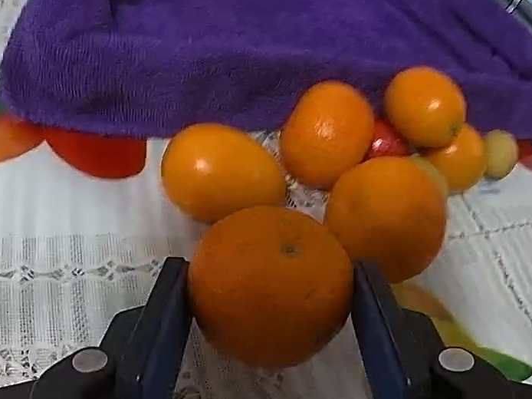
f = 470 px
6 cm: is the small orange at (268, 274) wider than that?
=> No
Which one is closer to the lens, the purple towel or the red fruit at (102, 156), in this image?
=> The red fruit
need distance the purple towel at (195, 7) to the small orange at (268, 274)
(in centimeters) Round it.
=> About 18 cm
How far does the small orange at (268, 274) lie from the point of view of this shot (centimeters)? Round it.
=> About 10 cm
